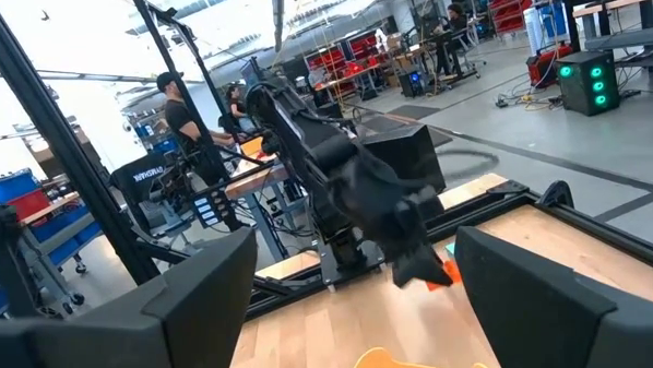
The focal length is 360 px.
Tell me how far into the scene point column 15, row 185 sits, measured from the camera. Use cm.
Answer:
It's 340cm away.
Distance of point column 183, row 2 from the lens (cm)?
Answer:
That's 457cm.
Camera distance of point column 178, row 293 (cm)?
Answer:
It's 6cm away.
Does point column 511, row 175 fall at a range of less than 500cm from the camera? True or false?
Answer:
true
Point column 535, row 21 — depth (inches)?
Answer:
It's about 166in away.
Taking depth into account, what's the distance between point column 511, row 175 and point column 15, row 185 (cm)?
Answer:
Straight line: 447cm.
